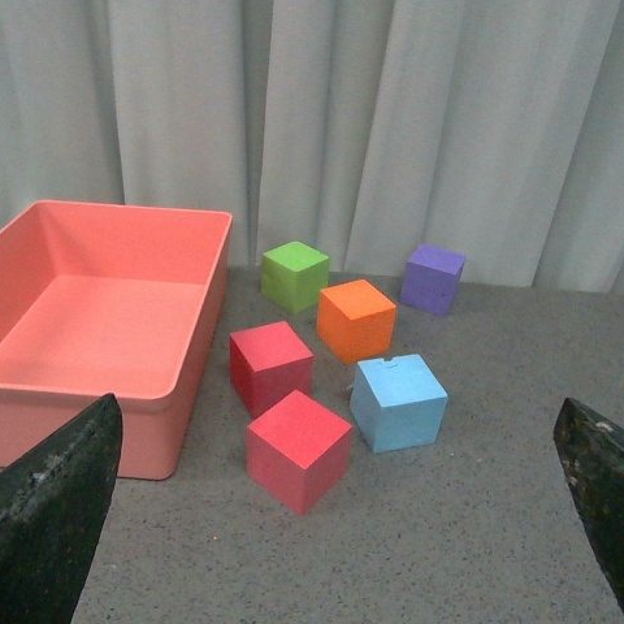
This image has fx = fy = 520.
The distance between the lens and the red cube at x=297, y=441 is 39 centimeters.
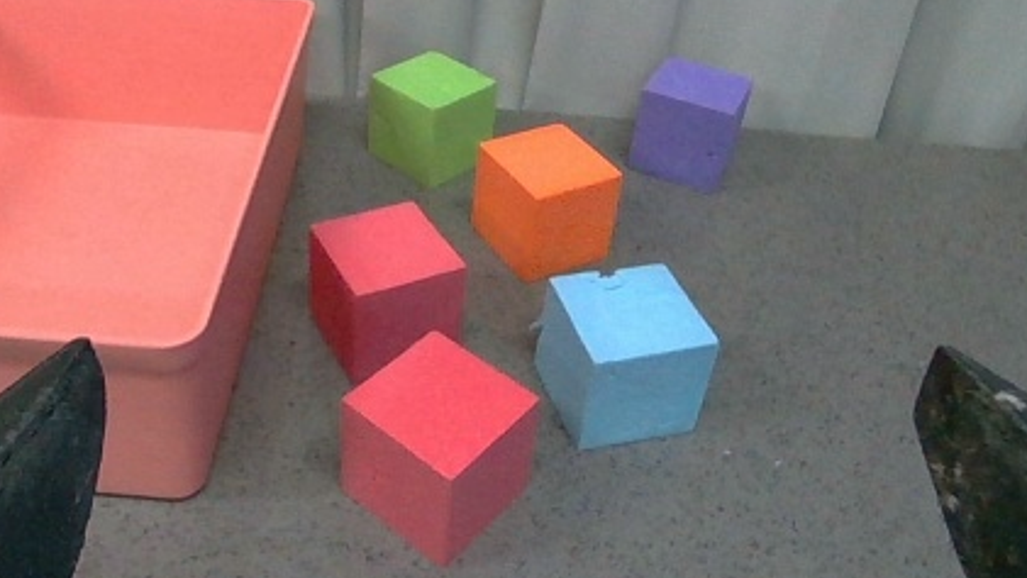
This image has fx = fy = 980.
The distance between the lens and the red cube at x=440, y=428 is 39 centimeters.
